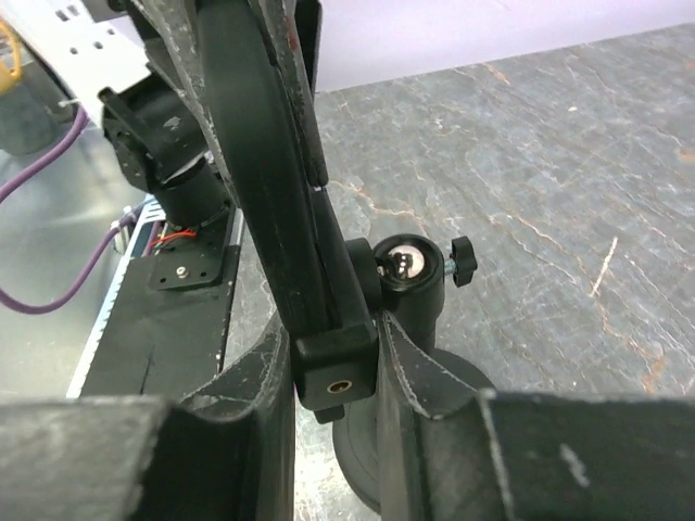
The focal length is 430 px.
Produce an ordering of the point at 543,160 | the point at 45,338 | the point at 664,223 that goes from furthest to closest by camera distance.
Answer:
the point at 543,160
the point at 45,338
the point at 664,223

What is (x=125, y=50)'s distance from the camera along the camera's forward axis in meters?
0.336

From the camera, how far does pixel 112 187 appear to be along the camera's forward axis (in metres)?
0.535

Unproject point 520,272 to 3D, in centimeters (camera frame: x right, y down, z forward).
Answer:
(14.3, 0.9, 34.6)

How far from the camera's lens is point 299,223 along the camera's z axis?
0.084m

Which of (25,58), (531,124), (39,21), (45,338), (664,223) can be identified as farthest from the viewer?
(25,58)

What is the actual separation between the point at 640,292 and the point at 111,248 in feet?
1.627

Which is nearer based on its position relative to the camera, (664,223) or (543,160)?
(664,223)

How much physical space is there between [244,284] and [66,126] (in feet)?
1.625

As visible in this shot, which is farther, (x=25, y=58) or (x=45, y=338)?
(x=25, y=58)

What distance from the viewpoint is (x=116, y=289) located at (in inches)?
16.11

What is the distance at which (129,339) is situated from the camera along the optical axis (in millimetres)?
365

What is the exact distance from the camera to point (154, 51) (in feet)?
0.444

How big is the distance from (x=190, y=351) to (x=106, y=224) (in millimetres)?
232

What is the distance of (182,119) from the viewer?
35.2 centimetres

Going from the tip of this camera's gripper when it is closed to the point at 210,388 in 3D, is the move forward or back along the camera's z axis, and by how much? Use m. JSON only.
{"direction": "back", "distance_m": 0.065}

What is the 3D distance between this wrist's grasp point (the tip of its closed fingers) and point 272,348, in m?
0.044

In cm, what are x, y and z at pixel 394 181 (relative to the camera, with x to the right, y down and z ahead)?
(5.2, -8.4, 44.9)

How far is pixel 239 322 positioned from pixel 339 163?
0.222 m

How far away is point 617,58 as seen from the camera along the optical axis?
1.746ft

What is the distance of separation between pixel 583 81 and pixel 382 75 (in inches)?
11.24

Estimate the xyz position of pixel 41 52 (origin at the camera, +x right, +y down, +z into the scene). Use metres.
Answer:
(-0.237, -0.163, 0.329)

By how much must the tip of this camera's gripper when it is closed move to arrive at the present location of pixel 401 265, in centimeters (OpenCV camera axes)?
(2.2, -1.9, 0.1)

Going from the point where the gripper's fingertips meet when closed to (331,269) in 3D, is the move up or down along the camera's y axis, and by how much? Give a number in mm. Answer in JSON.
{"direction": "up", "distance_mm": 18}

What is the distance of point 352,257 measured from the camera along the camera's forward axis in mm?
134

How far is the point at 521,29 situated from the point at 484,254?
44.0 cm

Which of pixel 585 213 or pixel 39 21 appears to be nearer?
pixel 39 21
